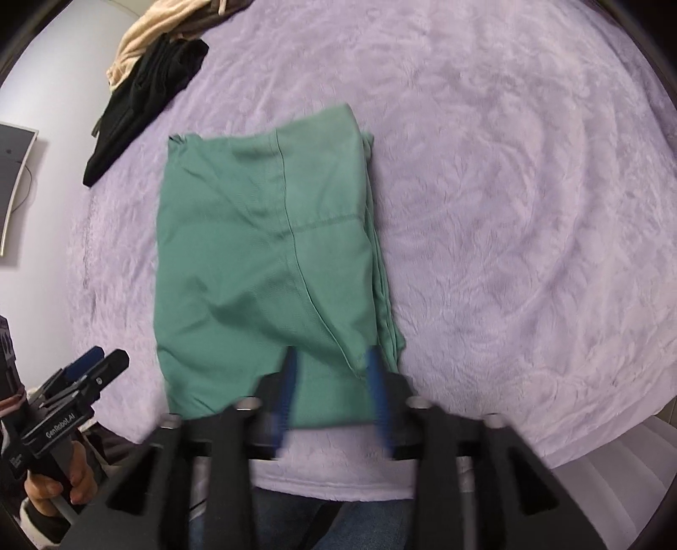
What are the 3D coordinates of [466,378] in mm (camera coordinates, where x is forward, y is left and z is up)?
(165, -98, -65)

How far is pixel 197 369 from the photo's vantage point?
0.775 feet

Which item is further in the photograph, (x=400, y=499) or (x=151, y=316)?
(x=151, y=316)

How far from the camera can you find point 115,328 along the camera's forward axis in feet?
1.128

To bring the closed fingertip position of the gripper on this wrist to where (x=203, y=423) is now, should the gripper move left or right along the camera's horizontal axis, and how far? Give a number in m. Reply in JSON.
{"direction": "left", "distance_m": 0.043}

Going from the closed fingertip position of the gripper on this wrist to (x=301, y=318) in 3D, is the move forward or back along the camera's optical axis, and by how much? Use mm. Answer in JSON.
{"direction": "forward", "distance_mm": 52}

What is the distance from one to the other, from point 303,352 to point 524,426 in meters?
0.196

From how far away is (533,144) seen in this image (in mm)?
163

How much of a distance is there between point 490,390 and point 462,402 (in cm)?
2.4

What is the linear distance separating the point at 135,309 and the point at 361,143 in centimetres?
38.5

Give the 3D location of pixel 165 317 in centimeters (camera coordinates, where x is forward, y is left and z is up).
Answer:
(22.8, 17.1, -2.9)

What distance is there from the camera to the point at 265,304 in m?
0.196

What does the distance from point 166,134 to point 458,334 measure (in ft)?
1.679

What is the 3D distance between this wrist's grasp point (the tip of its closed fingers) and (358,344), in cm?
3.1

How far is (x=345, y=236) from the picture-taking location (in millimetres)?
174

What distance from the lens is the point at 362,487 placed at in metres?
0.187

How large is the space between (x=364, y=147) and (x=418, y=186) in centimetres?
5.9

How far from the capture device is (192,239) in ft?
0.755

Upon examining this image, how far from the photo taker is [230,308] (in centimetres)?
20.9

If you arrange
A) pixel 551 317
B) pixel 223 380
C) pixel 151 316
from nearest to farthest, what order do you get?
pixel 551 317 < pixel 223 380 < pixel 151 316

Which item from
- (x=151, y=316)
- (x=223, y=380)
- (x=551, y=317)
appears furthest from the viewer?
(x=151, y=316)

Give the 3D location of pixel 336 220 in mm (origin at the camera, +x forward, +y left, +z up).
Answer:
(179, -3, 48)

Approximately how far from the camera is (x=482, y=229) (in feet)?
0.599

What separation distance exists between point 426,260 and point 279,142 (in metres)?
0.170

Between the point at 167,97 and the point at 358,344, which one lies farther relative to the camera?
the point at 167,97

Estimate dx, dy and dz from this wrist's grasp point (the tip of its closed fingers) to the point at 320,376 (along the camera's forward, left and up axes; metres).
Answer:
(0.061, 0.010, -0.029)

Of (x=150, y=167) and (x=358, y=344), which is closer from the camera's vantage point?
(x=358, y=344)
